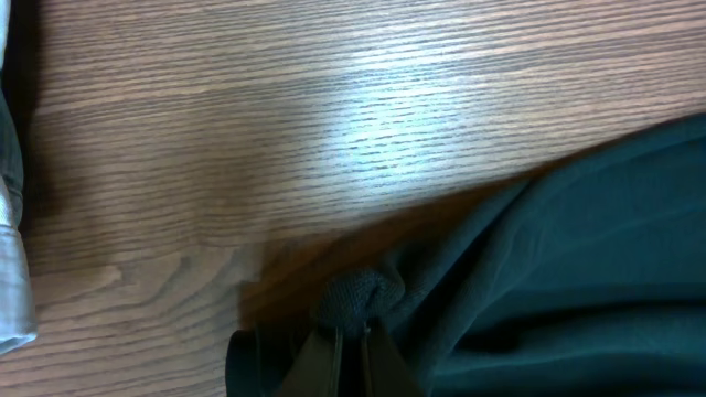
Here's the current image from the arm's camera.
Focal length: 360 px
**Question:** The point at (592, 286) is how far from the camera? Roughly is fine.
**Answer:** 224 millimeters, roughly.

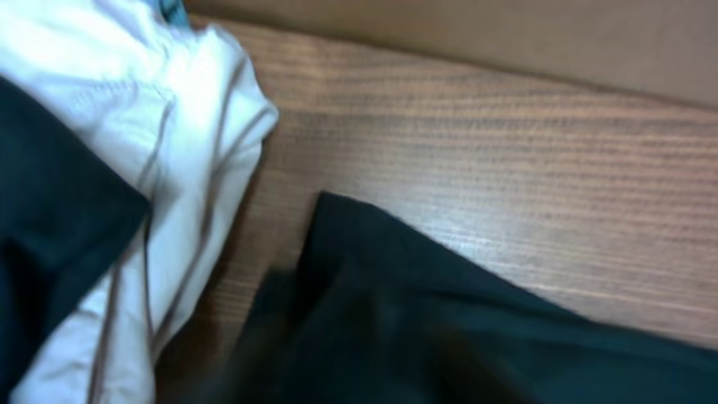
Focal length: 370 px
**Question:** The point at (413, 216) is how far from the camera? Roughly is fine.
**Answer:** 203 millimeters, roughly.

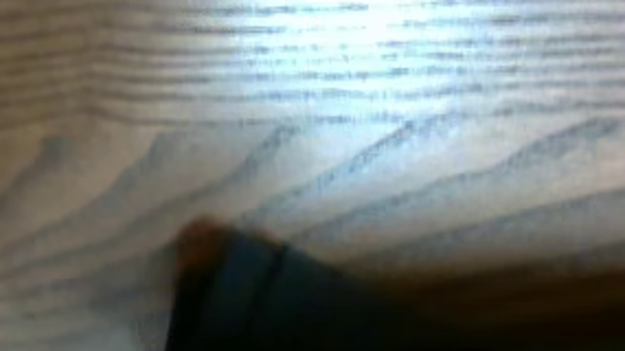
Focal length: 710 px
**Question:** The point at (242, 20) is how far from the camera? Roughly is fine.
**Answer:** 186 millimeters, roughly.

